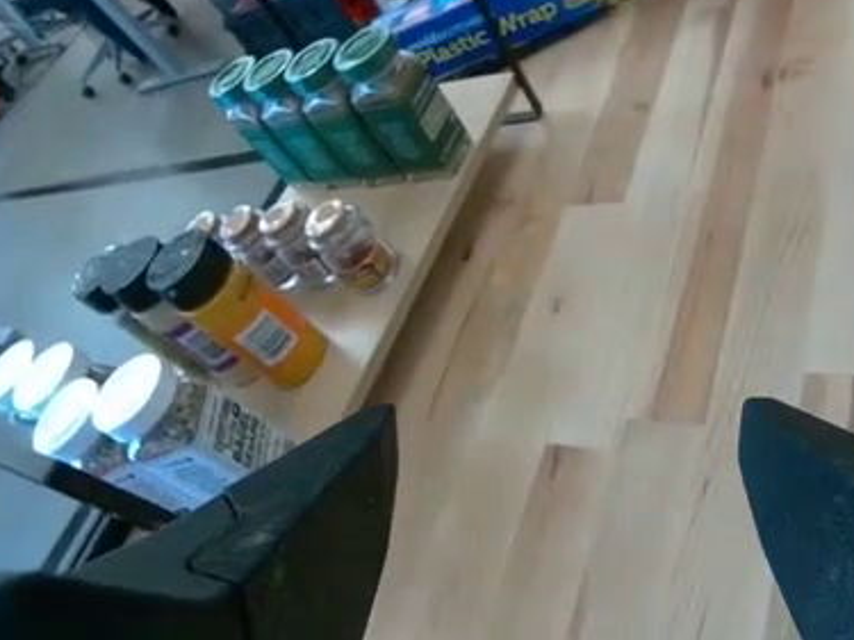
Input: If the gripper moved sideways into the spice jar near x=283, y=224, which side of the gripper, left or right, would trail behind the contact, as the camera sees it?
Output: right
Input: After a horizontal flip of this photo, the black cap near x=192, y=267 would be on which side of the gripper: left or right?
Output: right
